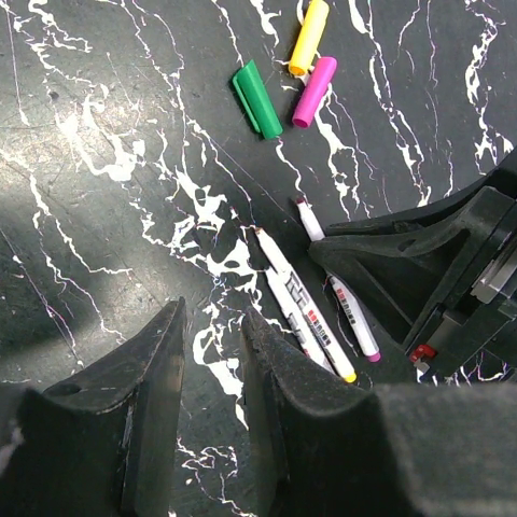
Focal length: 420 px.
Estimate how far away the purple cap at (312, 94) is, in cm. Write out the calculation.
True size: about 4.4 cm
Edges: (298, 126), (330, 57)
Size in pixels = sqrt((330 - 298)^2 + (126 - 57)^2) = 76 px
Distance from the camera = focal length * true size / size in pixels = 420 * 4.4 / 76 = 24.3 cm
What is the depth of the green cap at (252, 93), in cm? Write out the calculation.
True size: about 4.0 cm
Edges: (241, 68), (272, 137)
Size in pixels = sqrt((272 - 241)^2 + (137 - 68)^2) = 76 px
Distance from the camera = focal length * true size / size in pixels = 420 * 4.0 / 76 = 22.1 cm
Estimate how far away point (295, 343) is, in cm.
27.0
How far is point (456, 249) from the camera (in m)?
0.17
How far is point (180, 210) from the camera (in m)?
0.23
